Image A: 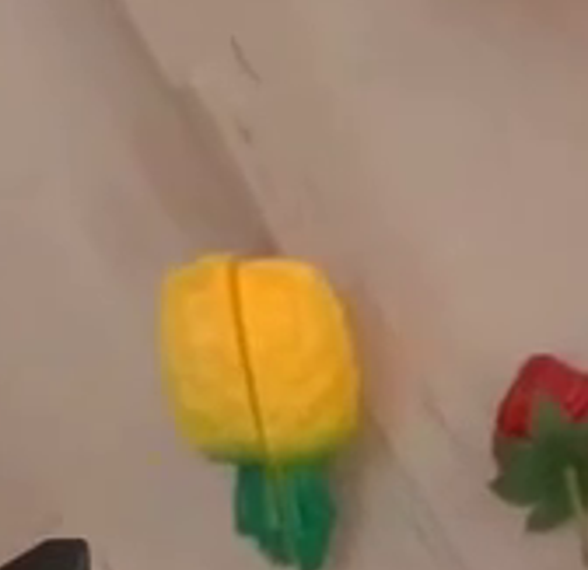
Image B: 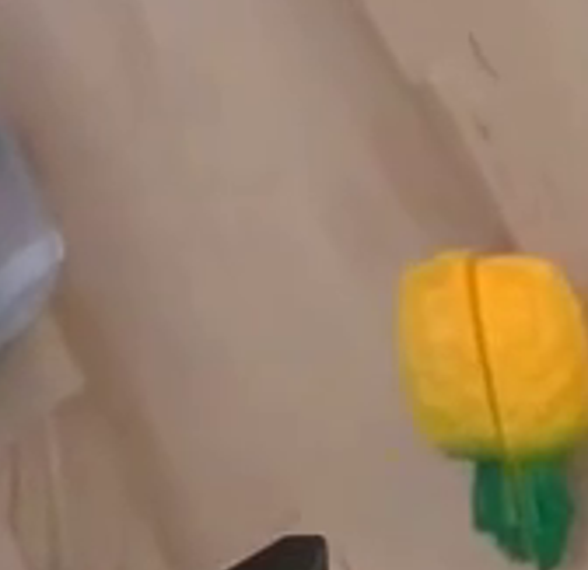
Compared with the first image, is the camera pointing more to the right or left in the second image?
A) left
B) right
A) left
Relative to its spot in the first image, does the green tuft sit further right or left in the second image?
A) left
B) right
B) right
